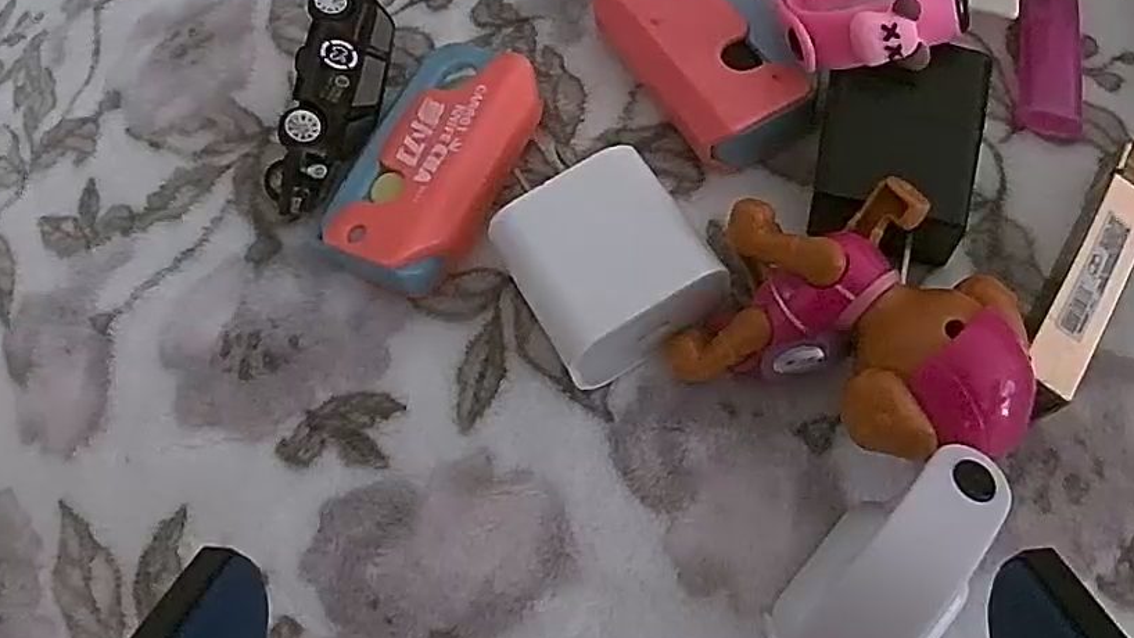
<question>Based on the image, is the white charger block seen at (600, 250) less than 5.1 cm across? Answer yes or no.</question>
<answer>Yes</answer>
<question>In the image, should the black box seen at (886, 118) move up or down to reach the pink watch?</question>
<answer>Up</answer>
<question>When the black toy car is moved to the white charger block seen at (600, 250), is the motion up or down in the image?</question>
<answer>Down</answer>
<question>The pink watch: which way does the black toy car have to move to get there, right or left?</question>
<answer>Right</answer>
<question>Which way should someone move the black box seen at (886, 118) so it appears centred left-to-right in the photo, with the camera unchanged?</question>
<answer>Left</answer>
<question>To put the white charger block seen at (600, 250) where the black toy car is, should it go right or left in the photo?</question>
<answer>Left</answer>
